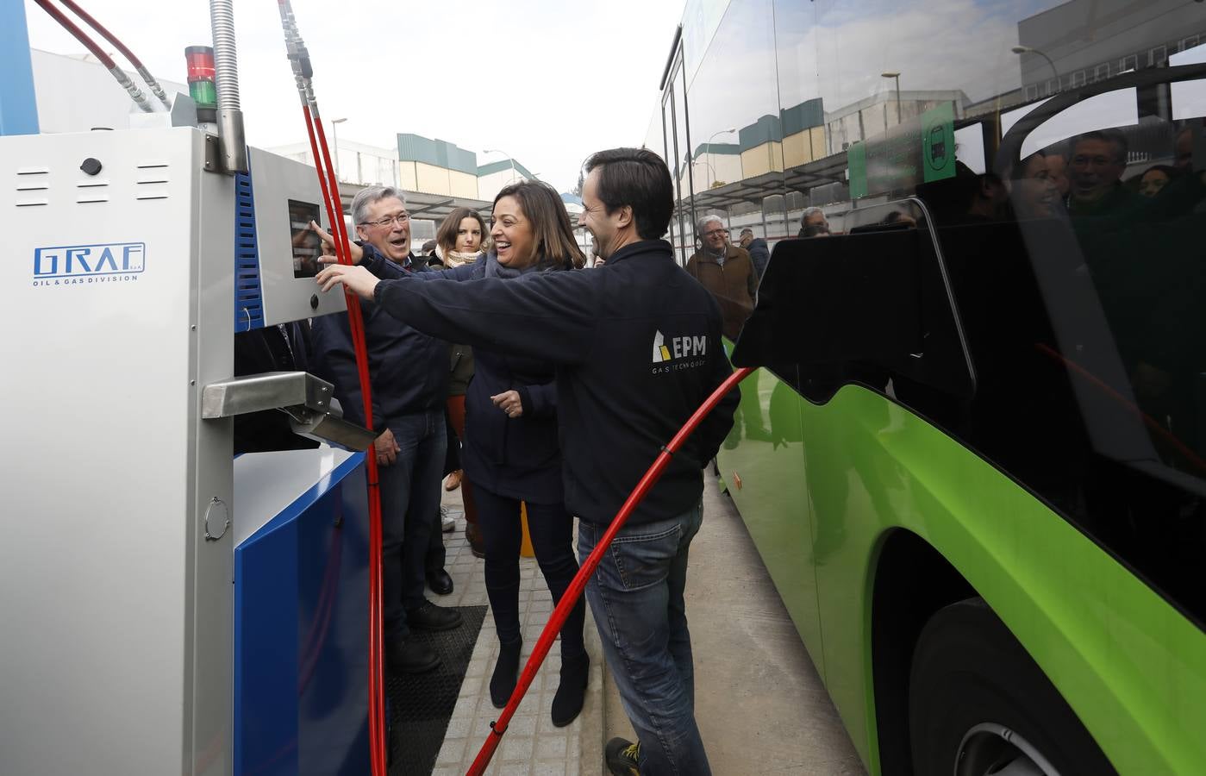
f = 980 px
In camera coordinates, the man's navy jacket at (x=601, y=364) has a depth of 2.3 metres.
Measured from the camera, the man with glasses at (x=396, y=428) is 3.4 metres away.
The camera sees the woman with blonde hair at a depth of 4.6 metres.
In camera coordinates, the woman's ankle boot at (x=505, y=672) has a depth of 3.2 metres.
The spot at (x=595, y=344) lies at roughly 2.2 metres from the camera.
From the viewpoint of this photo, the spot at (x=1013, y=290) is 1.7 metres away.
